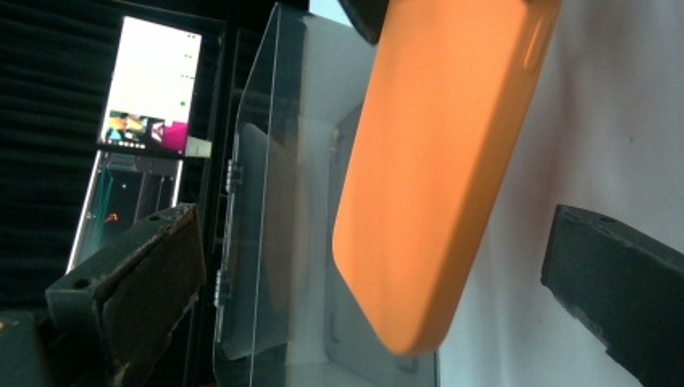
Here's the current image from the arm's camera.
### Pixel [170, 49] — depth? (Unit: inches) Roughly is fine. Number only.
68

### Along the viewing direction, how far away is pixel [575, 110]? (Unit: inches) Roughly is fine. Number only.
5

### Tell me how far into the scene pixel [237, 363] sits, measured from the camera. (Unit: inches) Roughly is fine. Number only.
11

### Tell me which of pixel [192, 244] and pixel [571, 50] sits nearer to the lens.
pixel [192, 244]

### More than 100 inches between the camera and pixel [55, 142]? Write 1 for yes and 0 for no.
0

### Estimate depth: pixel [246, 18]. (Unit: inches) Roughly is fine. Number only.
72

